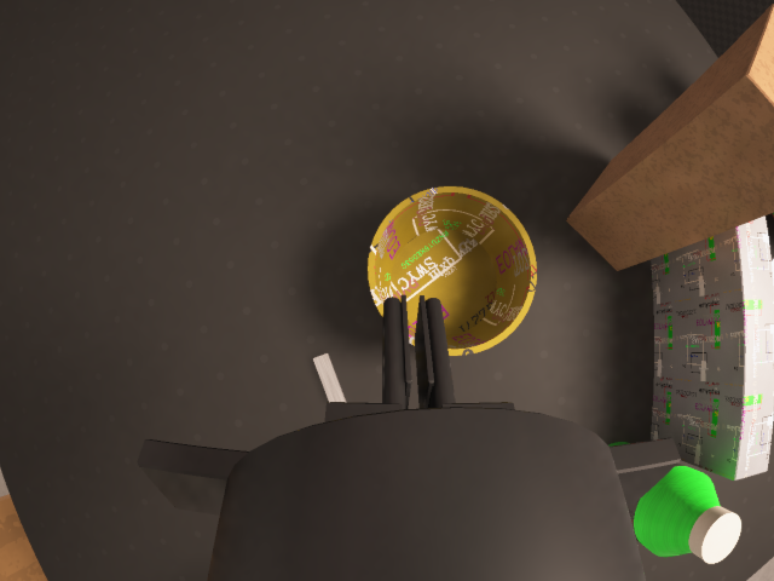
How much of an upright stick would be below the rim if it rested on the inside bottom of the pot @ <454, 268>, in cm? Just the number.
5.4
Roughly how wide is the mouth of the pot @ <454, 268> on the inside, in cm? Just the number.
9.4
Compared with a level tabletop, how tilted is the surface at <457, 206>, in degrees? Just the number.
84
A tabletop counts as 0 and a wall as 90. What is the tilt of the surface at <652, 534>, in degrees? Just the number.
60
